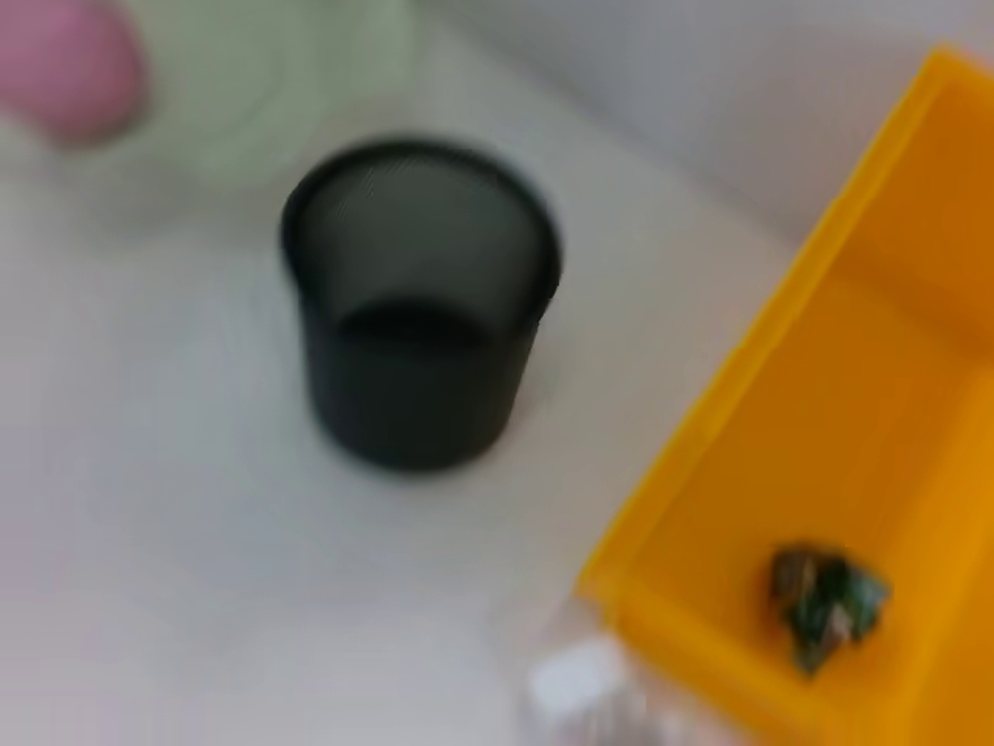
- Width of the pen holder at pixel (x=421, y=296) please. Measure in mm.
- ~79 millimeters.
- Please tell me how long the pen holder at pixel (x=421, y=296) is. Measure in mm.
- ~115 millimeters.
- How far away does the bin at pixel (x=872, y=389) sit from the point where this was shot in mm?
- ~403 millimeters.
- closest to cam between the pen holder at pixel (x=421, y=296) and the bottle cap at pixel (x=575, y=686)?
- The bottle cap.
